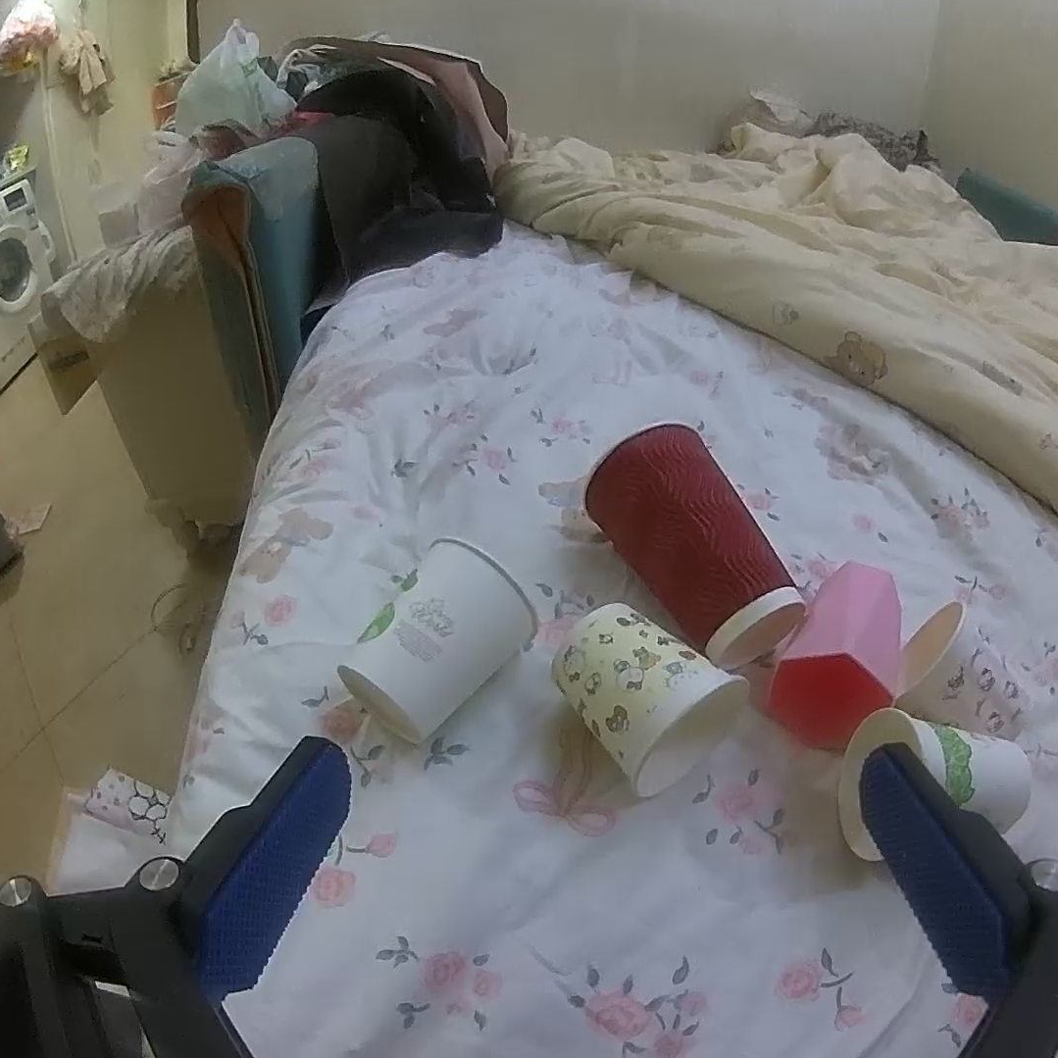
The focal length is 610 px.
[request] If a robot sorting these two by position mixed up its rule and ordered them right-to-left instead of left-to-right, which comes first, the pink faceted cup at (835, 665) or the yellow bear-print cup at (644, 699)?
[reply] the pink faceted cup
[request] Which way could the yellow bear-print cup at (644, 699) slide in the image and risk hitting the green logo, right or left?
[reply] left
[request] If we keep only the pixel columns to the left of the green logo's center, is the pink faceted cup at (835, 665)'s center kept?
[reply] no
